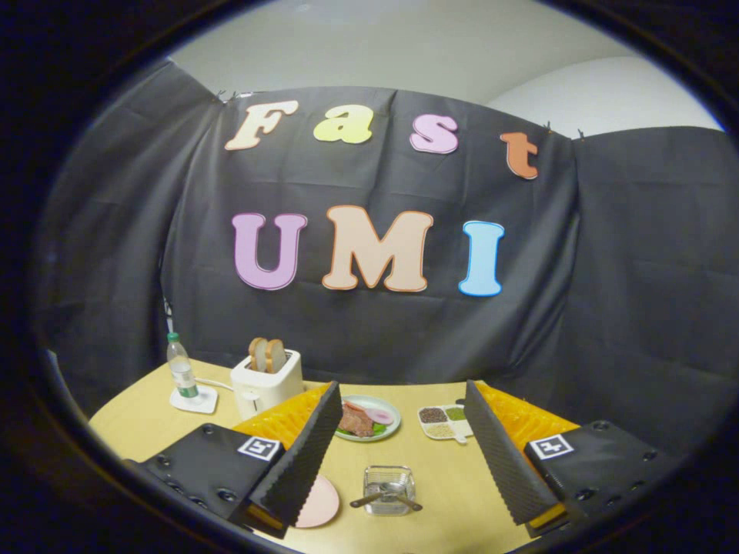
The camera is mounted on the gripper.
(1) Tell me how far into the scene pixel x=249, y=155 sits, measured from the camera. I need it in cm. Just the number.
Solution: 78.5
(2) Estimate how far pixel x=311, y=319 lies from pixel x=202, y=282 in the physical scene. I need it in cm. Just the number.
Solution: 45.5
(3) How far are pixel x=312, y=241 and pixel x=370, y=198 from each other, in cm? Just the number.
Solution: 25.1
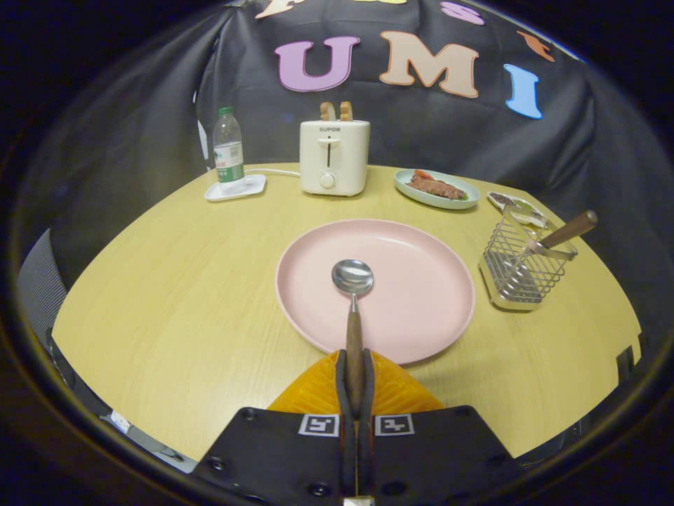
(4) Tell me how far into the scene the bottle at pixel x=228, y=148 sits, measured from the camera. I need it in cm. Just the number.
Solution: 37.3
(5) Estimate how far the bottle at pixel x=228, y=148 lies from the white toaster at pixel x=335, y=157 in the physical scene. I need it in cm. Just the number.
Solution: 21.8
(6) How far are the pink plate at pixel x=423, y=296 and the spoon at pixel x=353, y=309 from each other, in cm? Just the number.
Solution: 7.7
